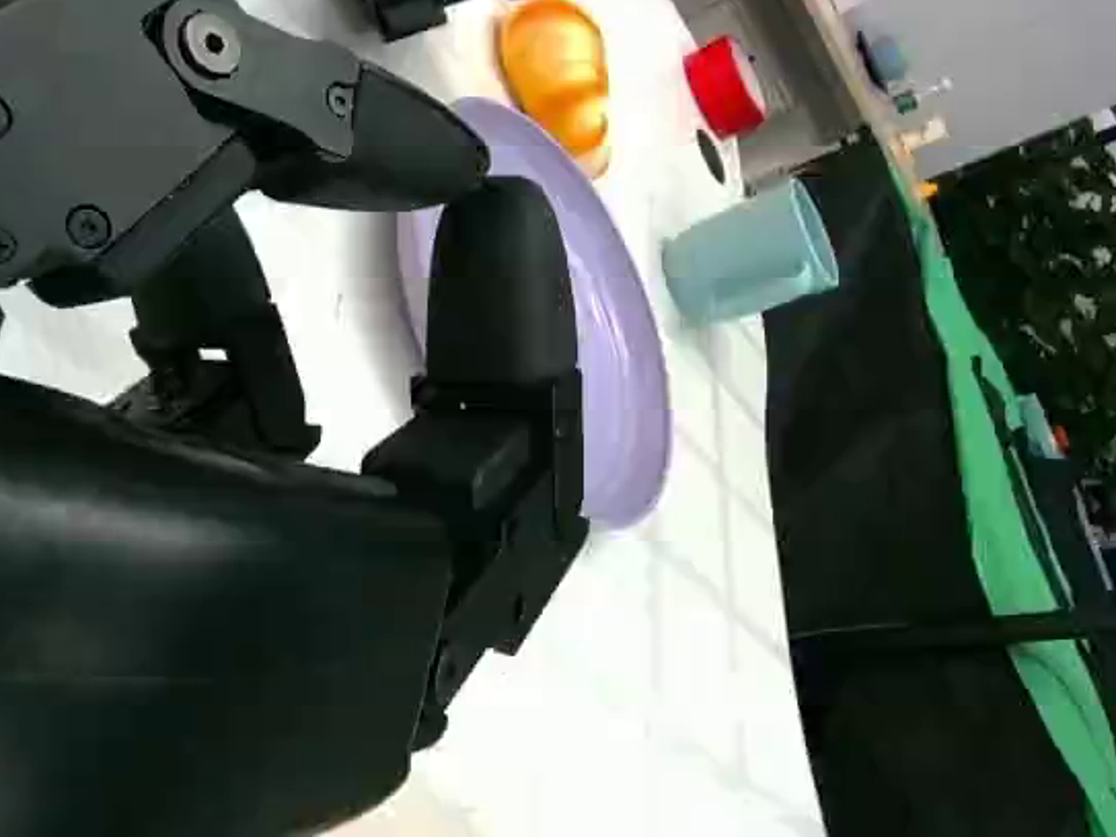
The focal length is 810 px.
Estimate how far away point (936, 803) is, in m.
0.663
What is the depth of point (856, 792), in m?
0.699
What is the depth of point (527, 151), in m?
0.390
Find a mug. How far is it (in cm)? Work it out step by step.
Position in the image: (759, 256)
Endpoints: (666, 282), (824, 229)
Size in pixels = sqrt((824 - 666)^2 + (282 - 229)^2) = 167 px
Real size: about 10.8 cm
Depth = focal length * real size / size in pixels = 810 * 10.8 / 167 = 52.4 cm
